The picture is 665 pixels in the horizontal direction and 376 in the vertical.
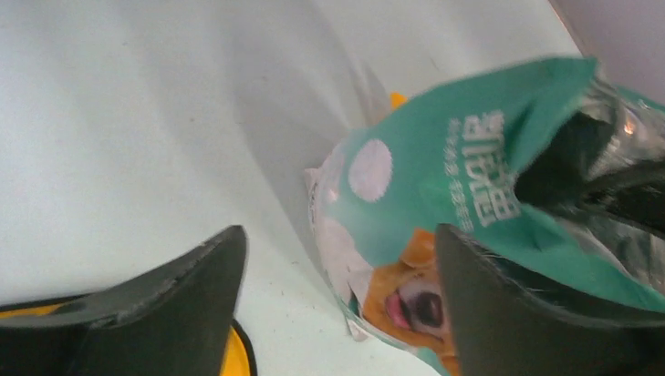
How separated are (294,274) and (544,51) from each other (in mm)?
508

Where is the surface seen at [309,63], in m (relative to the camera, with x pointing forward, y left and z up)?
(0.523, 0.030, 0.167)

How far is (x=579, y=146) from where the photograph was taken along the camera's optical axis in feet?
0.579

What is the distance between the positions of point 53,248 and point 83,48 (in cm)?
23.8

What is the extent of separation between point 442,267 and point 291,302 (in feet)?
1.164

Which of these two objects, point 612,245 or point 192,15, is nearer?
point 612,245

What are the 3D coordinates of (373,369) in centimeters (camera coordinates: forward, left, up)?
(46.6, -4.9, -21.6)

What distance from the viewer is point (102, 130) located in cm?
46.1

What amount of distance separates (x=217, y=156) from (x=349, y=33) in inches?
9.79

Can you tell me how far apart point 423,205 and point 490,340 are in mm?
120

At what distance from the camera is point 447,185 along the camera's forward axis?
19.4 cm

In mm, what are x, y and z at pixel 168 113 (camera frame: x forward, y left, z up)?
(478, 198, 90)

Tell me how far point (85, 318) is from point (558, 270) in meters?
0.172

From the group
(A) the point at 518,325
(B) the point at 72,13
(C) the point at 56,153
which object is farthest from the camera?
(B) the point at 72,13

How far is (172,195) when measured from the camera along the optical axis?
0.461 metres

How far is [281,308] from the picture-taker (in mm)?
460

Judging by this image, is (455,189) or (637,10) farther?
(637,10)

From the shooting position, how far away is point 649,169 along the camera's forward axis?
159 millimetres

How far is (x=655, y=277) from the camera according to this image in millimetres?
168

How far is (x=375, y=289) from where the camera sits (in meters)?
0.261

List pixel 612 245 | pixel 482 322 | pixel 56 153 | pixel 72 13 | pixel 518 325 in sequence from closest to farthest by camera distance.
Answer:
pixel 518 325 → pixel 482 322 → pixel 612 245 → pixel 56 153 → pixel 72 13

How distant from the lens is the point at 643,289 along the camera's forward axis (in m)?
0.160

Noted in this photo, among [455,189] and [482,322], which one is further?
[455,189]
